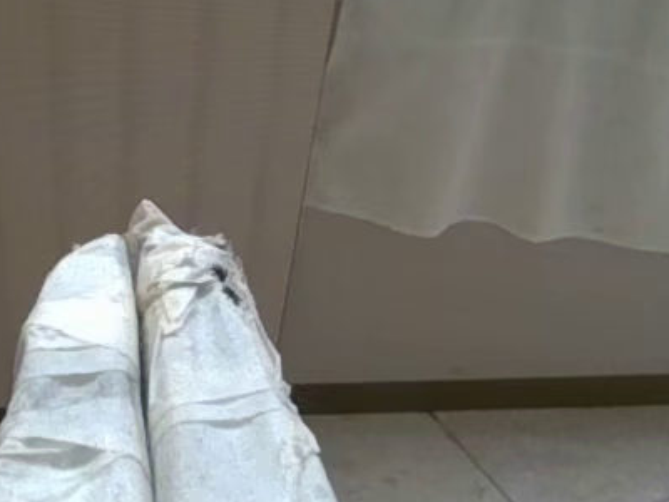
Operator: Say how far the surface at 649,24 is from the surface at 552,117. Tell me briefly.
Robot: The real-world distance between the surface at 649,24 and the surface at 552,117 is approximately 3.0 inches.
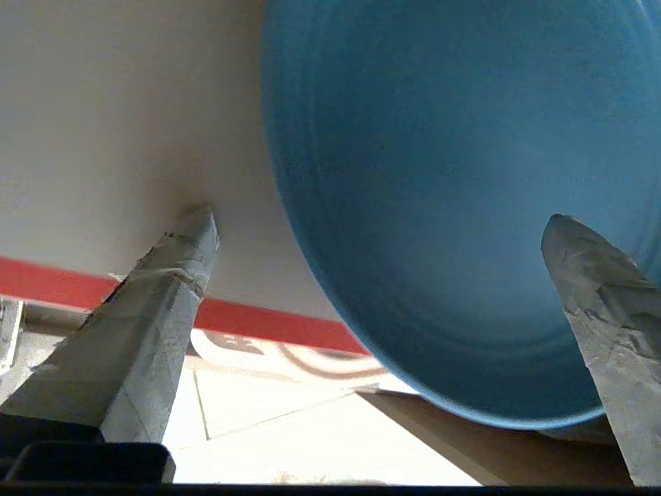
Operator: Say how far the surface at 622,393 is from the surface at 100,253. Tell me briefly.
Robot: The real-world distance between the surface at 622,393 and the surface at 100,253 is approximately 5.0 inches.
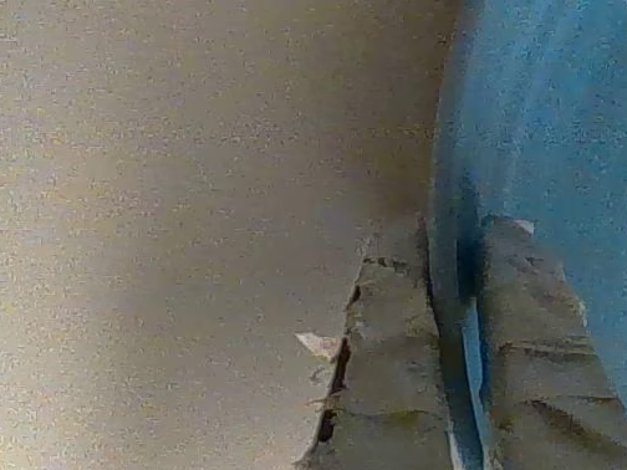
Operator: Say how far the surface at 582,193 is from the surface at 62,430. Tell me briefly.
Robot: The real-world distance between the surface at 582,193 and the surface at 62,430 is approximately 3.8 inches.
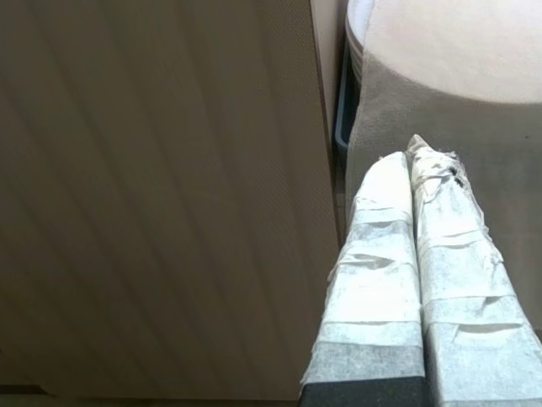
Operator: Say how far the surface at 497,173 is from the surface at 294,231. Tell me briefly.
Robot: The real-world distance between the surface at 497,173 and the surface at 294,231 is approximately 6.7 inches.
